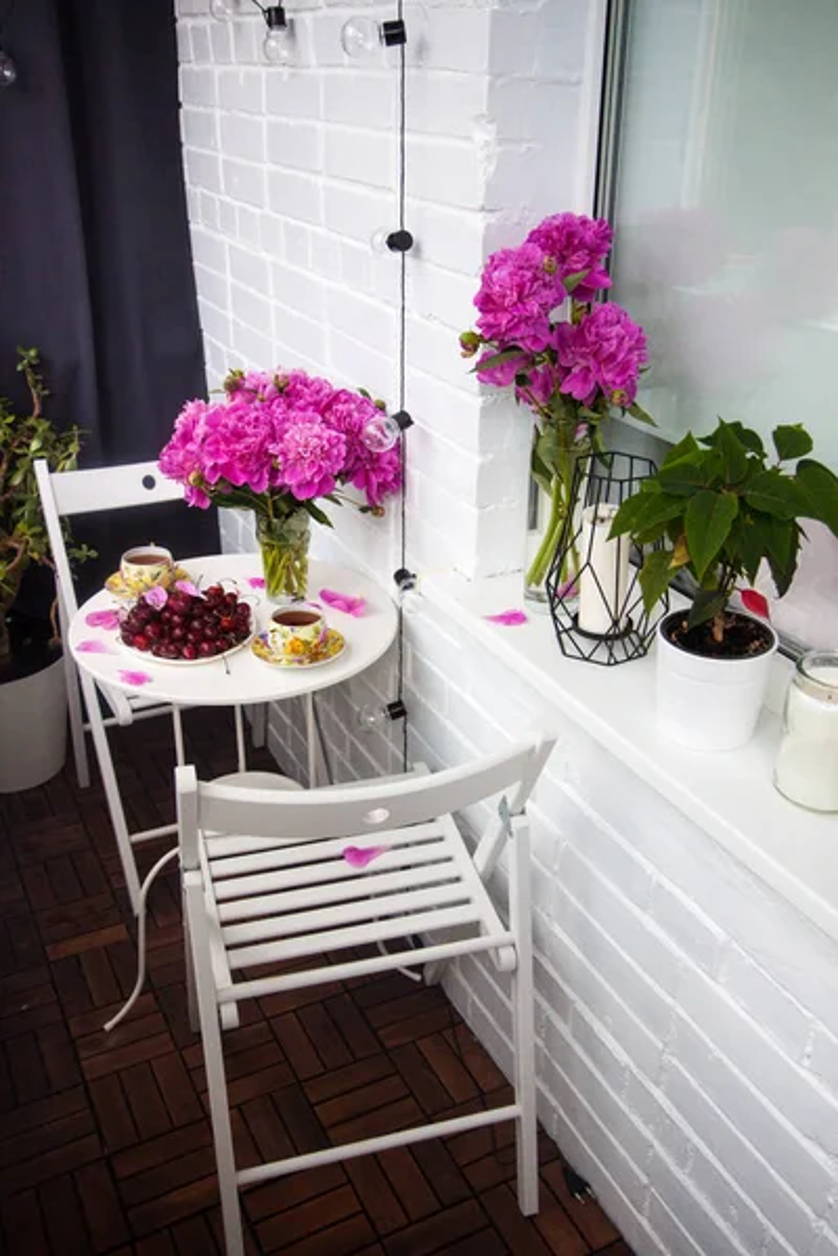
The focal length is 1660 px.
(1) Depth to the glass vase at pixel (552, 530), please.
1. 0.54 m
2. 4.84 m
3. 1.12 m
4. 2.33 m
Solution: 4
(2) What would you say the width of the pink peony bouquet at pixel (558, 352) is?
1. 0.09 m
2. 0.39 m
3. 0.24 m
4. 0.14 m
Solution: 3
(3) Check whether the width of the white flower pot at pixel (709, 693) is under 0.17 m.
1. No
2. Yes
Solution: 2
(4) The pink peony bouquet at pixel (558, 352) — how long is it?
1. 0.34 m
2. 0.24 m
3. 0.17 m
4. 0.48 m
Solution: 4
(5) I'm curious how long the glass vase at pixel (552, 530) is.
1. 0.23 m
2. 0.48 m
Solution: 1
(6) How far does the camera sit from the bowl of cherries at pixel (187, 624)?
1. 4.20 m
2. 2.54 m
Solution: 2
